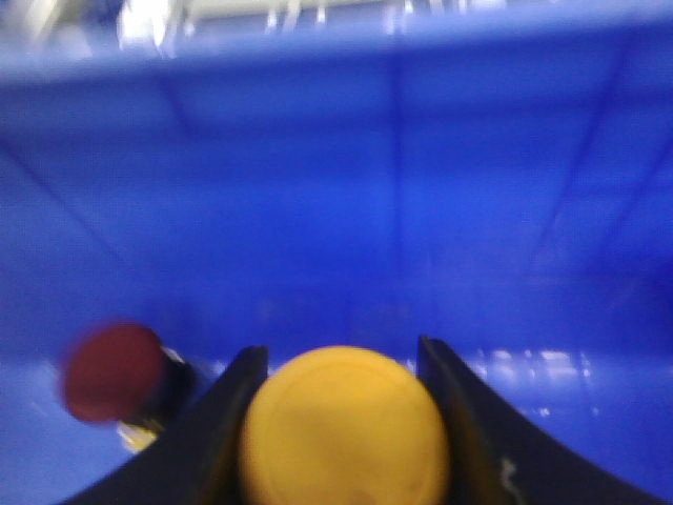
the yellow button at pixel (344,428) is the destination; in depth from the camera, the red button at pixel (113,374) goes closer
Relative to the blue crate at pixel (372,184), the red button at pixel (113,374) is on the left in the image.
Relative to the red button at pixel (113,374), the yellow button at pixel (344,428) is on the right in the image.
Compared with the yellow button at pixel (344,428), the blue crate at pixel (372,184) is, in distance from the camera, farther.
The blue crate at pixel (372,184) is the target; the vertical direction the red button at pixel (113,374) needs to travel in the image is up.
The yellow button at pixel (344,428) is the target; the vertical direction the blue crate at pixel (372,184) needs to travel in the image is down.
